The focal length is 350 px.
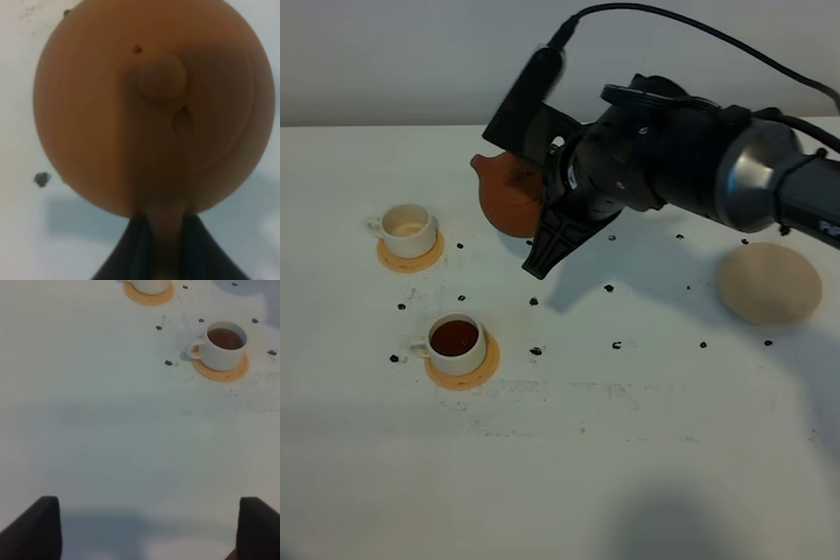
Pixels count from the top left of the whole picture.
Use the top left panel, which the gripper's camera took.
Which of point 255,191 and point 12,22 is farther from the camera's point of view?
point 255,191

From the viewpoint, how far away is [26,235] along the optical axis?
22.7 centimetres

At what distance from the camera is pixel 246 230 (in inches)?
10.94

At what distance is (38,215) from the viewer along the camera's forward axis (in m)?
0.23

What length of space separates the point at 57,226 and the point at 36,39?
12.5 centimetres

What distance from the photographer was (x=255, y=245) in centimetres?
27.9

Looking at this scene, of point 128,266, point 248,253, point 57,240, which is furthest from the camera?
point 248,253

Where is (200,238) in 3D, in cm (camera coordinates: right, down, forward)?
(1.7, 2.7, 9.7)

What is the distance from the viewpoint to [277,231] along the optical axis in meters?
0.29

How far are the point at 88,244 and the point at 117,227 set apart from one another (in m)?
0.02

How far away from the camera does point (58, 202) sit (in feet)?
0.77

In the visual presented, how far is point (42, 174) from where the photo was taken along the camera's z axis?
0.23 metres

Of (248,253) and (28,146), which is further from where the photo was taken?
(248,253)

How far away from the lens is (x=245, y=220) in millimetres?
279

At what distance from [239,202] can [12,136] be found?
0.570 ft

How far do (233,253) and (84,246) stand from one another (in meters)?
0.11

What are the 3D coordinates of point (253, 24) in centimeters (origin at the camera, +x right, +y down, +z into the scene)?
(9.7, -9.8, 30.2)
